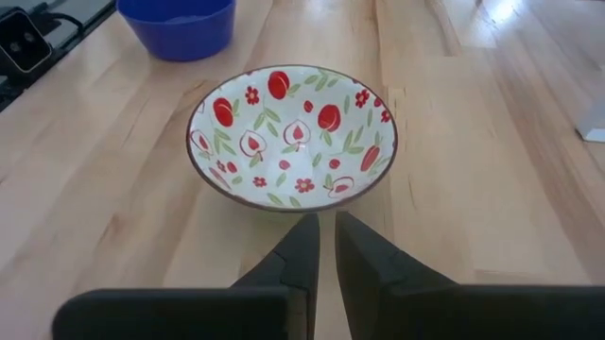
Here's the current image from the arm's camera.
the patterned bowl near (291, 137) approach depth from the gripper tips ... 13 cm.
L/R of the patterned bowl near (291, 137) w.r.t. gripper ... Left.
